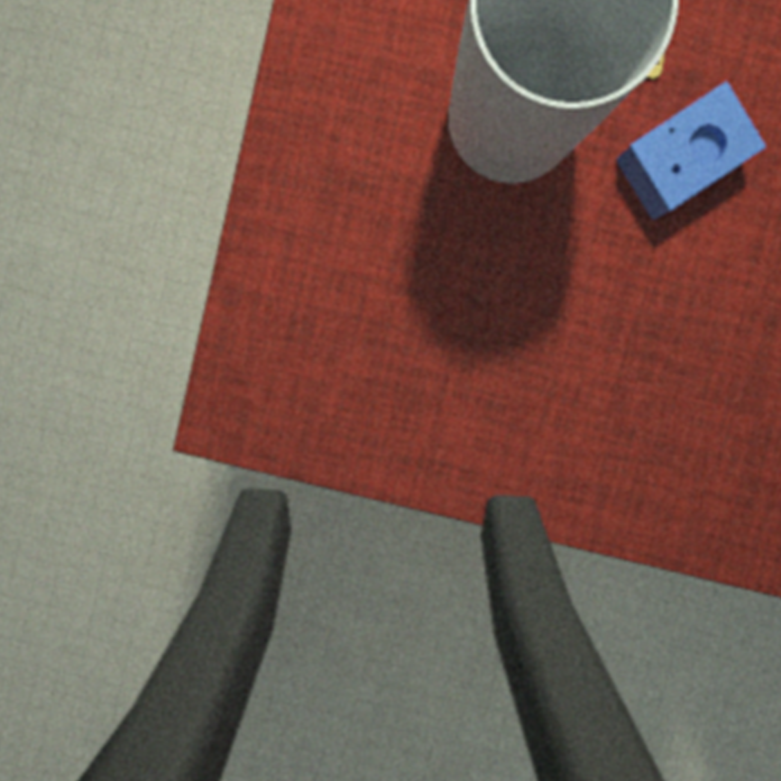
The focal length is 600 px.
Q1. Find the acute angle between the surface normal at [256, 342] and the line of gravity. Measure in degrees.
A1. 0 deg

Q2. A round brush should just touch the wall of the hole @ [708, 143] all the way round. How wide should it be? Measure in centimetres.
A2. 2.7 centimeters

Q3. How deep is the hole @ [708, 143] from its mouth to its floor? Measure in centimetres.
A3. 0.9 centimeters

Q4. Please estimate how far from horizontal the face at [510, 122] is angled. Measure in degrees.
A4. 88 deg

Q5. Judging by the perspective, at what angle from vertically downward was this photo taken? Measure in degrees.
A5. 2 deg

